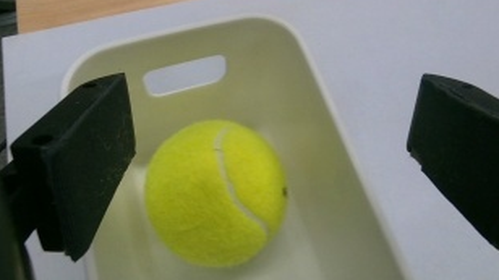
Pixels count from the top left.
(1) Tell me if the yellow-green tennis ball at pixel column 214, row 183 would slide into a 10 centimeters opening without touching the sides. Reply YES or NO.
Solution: YES
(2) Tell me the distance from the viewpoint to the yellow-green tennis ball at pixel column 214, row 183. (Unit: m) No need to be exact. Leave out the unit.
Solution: 0.15
